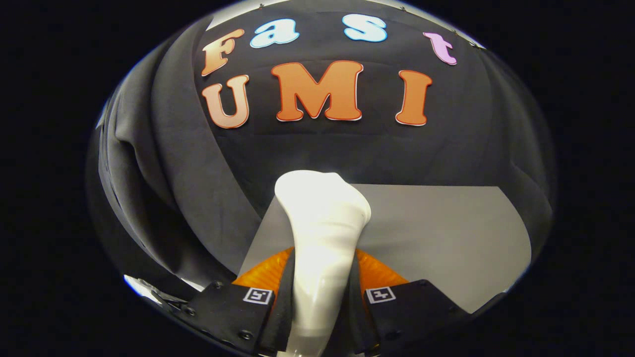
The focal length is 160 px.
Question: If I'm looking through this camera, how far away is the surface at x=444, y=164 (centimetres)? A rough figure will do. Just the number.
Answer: 76

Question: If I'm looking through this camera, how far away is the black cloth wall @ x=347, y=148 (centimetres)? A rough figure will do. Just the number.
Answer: 78

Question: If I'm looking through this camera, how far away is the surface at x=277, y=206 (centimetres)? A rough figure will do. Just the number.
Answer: 24

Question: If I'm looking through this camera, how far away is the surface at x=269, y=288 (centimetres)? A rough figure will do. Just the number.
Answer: 7

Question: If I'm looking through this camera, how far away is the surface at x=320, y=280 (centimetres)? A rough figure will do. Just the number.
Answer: 9

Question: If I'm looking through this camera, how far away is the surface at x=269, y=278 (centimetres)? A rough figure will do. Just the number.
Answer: 8

